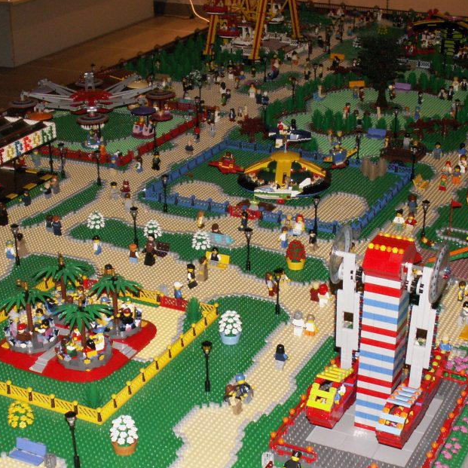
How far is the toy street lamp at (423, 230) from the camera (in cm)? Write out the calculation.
Edge pixels: (425, 199), (423, 243)
Physical size ≈ 8.8 cm
Size in pixels = √((425 − 423)² + (243 − 199)²) = 44 px
Focal length ≈ 970 px
Depth = focal length × physical size ÷ size in pixels = 970 × 8.8 ÷ 44 = 194.0 cm
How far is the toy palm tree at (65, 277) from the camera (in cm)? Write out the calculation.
Edge pixels: (89, 266), (61, 299)
Physical size ≈ 7.3 cm
Size in pixels = √((89 − 61)² + (299 − 266)²) = 43 px
Depth = focal length × physical size ÷ size in pixels = 970 × 7.3 ÷ 43 = 164.7 cm
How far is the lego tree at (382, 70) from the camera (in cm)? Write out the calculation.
Edge pixels: (386, 33), (380, 107)
Physical size ≈ 20.9 cm
Size in pixels = √((386 − 380)² + (107 − 33)²) = 74 px
Depth = focal length × physical size ÷ size in pixels = 970 × 20.9 ÷ 74 = 274.0 cm
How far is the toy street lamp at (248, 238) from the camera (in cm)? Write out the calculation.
Edge pixels: (247, 225), (247, 272)
Physical size ≈ 8.8 cm
Size in pixels = 272 − 225 = 47 px
Depth = focal length × physical size ÷ size in pixels = 970 × 8.8 ÷ 47 = 181.6 cm
